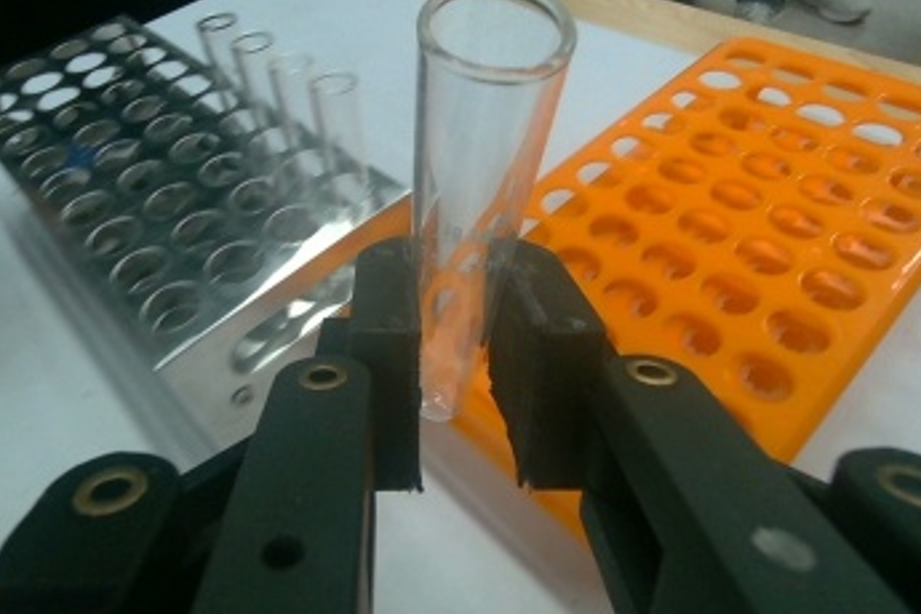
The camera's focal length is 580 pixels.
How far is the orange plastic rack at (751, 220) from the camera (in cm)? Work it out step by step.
Actual span ≈ 12.5 cm
Opposite edges: (640, 108), (901, 306)
Apparent span = sqrt((901 - 640)^2 + (306 - 108)^2) = 328 px
Distance = focal length * actual span / apparent span = 580 * 12.5 / 328 = 22.1 cm
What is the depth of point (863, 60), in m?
0.380
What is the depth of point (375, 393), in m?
0.079
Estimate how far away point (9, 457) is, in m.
0.235
